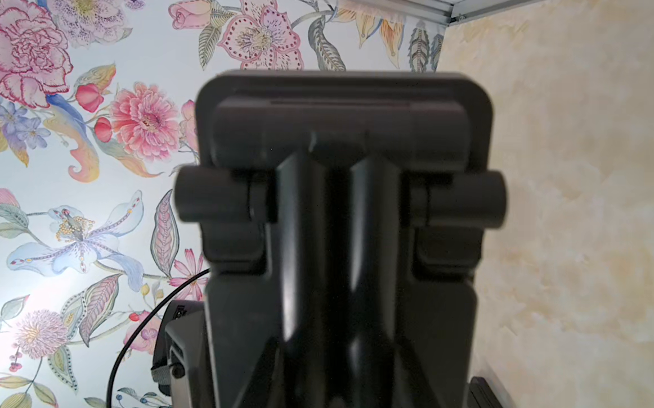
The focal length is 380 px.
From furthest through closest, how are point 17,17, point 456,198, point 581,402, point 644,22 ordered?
point 17,17 > point 581,402 > point 644,22 > point 456,198

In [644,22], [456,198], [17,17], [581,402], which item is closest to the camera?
[456,198]

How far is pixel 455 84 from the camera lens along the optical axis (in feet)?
0.25

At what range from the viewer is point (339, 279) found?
0.08 m

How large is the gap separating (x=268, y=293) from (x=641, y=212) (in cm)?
25.3

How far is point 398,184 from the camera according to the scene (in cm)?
7.3

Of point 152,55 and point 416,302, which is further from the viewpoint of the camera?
point 152,55

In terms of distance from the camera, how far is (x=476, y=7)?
1.703 ft

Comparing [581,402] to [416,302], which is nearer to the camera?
[416,302]

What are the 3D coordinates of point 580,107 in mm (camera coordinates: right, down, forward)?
(203, -72, 285)

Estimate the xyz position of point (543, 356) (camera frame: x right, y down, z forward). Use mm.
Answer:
(169, 109, 304)

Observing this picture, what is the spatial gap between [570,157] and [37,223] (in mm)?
835

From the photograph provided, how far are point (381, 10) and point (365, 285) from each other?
2.192 feet

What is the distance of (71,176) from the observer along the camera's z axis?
0.69m

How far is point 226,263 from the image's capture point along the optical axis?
90 mm

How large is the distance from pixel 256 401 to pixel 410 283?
0.04 metres

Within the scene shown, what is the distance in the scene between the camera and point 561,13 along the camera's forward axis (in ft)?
1.03

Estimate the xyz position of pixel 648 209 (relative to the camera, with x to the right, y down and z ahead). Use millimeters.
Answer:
(199, 3, 227)

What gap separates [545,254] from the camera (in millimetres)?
311

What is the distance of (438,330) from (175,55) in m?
0.68

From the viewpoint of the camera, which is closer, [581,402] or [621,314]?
[621,314]

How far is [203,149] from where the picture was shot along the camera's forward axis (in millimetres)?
76

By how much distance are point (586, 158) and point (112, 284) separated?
0.79 meters
